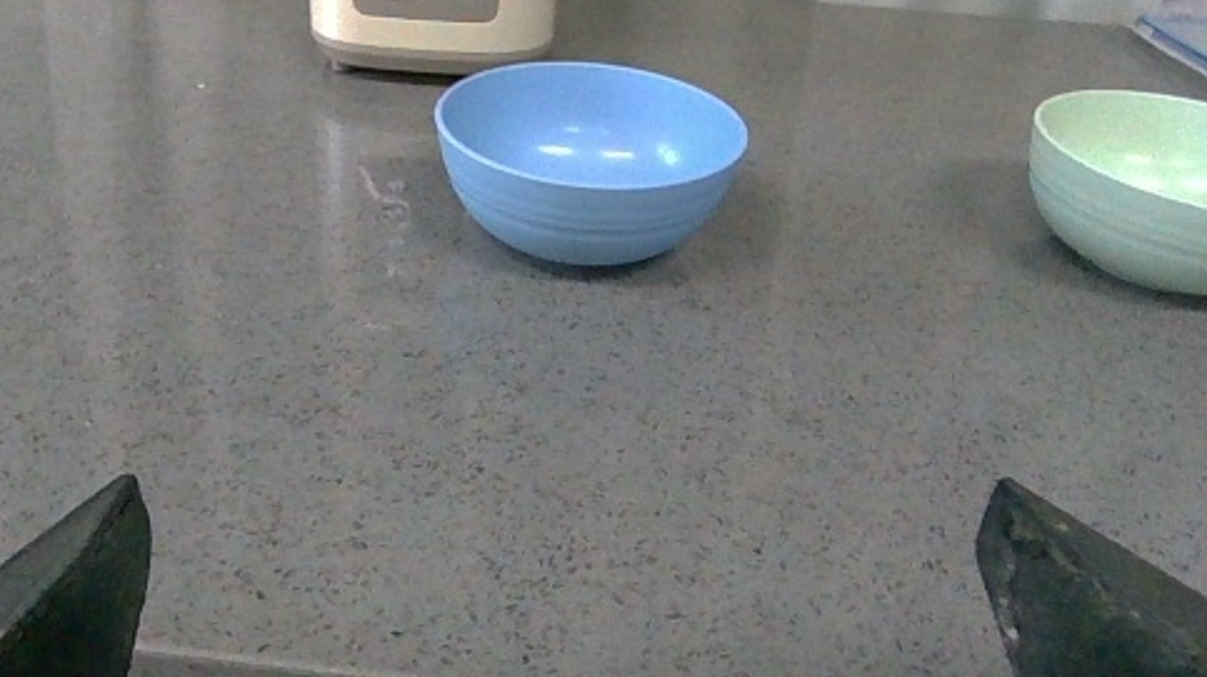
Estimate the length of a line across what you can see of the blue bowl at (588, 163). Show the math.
True size: about 11.6 cm
Edge pixels: (446, 164), (738, 164)
Size in the image = 738 - 446 = 292 px
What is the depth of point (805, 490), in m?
0.315
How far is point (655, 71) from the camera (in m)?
0.661
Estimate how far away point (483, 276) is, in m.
0.422
